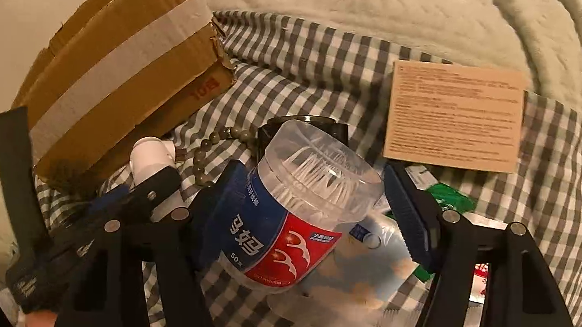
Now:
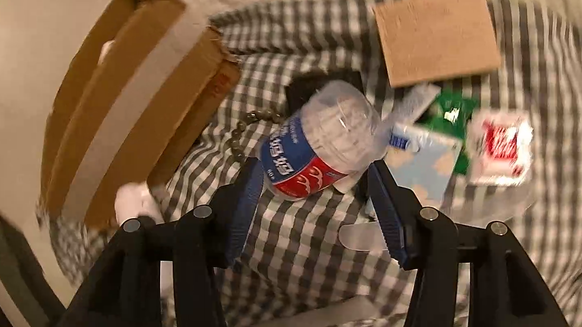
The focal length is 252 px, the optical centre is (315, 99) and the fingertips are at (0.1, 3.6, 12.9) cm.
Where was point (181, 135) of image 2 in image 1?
[150, 124]
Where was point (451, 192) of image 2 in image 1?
[408, 290]
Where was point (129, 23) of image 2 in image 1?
out of view
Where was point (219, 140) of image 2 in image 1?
[187, 144]
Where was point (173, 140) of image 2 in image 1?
[140, 127]
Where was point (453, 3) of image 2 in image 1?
[486, 82]
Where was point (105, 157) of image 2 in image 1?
[67, 120]
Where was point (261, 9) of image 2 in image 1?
[276, 21]
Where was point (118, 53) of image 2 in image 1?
[106, 20]
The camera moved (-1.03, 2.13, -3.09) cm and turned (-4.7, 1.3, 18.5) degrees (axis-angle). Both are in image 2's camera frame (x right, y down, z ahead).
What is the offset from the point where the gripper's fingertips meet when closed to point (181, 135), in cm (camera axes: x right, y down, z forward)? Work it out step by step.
Match in image 1: (150, 124)
Lens distortion: too large to triangulate
Depth by eye ≈ 24.0 cm
Right of the camera ≈ -14.4 cm
Down from the camera ≈ 3.8 cm
From the fingertips = (right, down, depth) - fingertips = (-14.4, 3.8, 24.0) - (0.1, 3.6, 12.9) = (-14.5, 0.2, 11.1) cm
If I closed now, would that point be between the fingertips? no
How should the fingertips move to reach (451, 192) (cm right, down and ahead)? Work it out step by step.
Match in image 1: (408, 290)
Lens distortion: too large to triangulate
Depth by eye ≈ 16.7 cm
Right of the camera ≈ 10.6 cm
Down from the camera ≈ 7.3 cm
From the fingertips = (right, down, depth) - fingertips = (10.6, 7.3, 16.7) - (0.1, 3.6, 12.9) = (10.5, 3.7, 3.8) cm
If I closed now, would that point be between the fingertips? no
